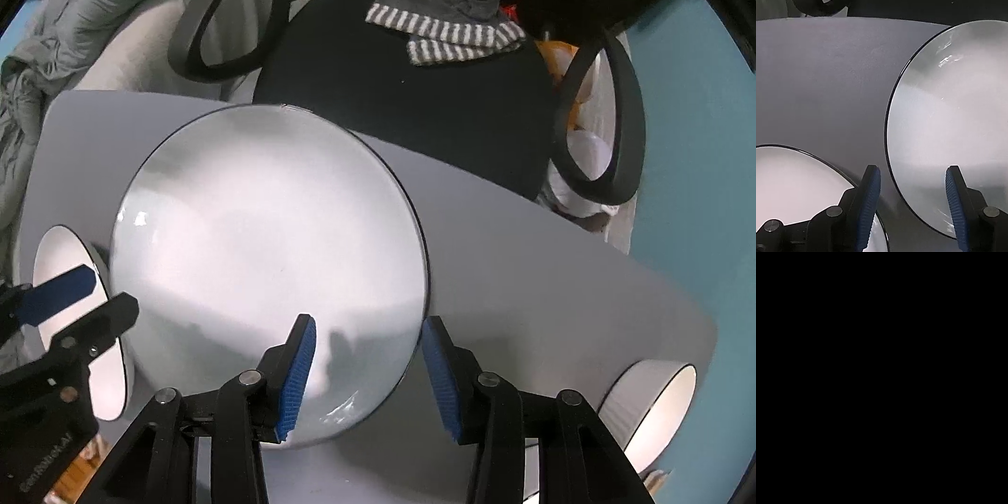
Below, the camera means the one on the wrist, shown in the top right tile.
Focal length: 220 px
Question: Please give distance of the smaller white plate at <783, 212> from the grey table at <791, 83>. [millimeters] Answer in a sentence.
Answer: It's about 118 mm.

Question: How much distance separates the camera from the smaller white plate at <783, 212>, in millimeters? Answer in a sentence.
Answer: The smaller white plate at <783, 212> sits about 174 mm away.

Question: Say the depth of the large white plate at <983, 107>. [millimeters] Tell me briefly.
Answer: About 156 mm.

